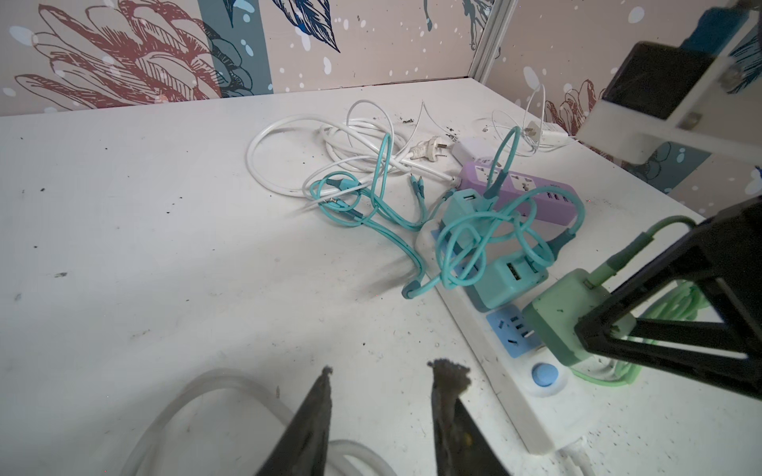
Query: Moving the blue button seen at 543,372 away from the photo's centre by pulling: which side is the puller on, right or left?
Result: Right.
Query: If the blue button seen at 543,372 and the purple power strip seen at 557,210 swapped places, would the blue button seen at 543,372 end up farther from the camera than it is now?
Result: Yes.
